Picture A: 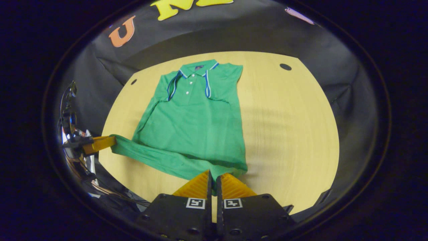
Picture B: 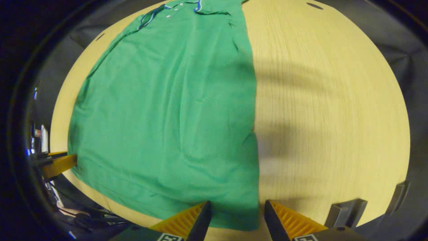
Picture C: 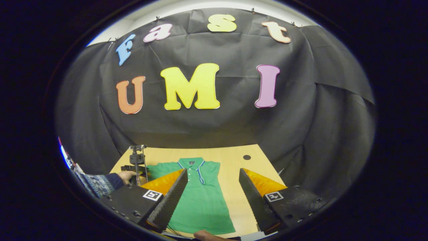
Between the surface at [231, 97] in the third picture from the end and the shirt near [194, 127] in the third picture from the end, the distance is 0.143 metres.
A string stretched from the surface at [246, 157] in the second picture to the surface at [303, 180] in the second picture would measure 0.070 metres.
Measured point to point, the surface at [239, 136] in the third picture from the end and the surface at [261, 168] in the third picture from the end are 0.103 metres apart.
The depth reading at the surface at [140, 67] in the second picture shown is 0.182 metres.
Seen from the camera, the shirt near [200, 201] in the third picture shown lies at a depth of 0.374 metres.
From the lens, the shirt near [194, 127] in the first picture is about 0.277 metres away.
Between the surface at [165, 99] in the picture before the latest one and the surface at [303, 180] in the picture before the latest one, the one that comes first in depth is the surface at [303, 180] in the picture before the latest one.
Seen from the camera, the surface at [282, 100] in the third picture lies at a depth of 0.598 metres.
